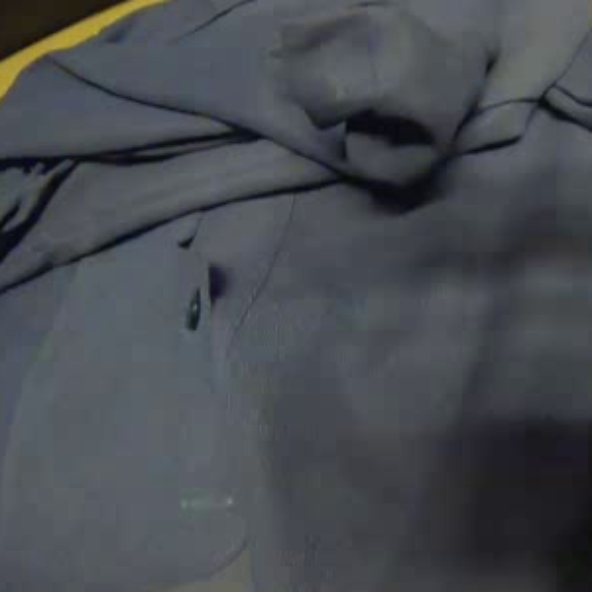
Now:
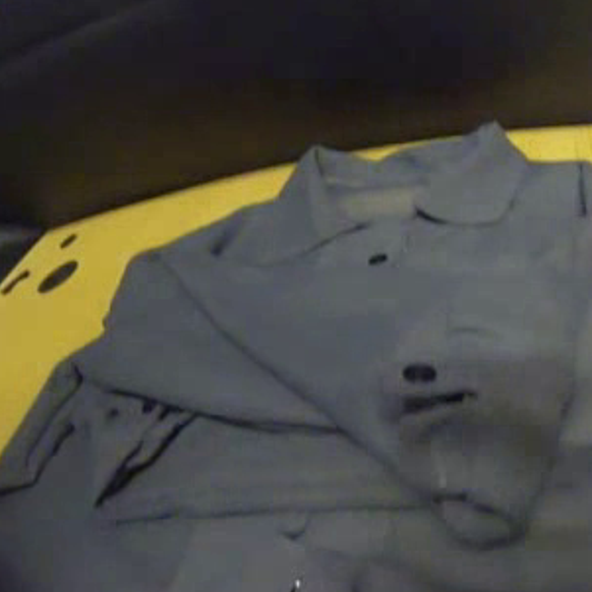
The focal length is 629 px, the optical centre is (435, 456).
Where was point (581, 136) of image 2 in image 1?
out of view
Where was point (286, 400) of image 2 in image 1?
[175, 123]
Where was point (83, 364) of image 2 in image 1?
out of view
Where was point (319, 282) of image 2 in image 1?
[216, 42]
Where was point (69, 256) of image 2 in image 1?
out of view
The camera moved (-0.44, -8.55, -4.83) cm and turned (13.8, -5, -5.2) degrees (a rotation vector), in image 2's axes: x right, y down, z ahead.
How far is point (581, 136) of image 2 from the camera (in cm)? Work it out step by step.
In image 1: out of view, so can't triangulate
Depth ≈ 47.4 cm
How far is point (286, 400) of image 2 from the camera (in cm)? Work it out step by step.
In image 1: (175, 123)
Lens distortion: too large to triangulate
Depth ≈ 32.2 cm
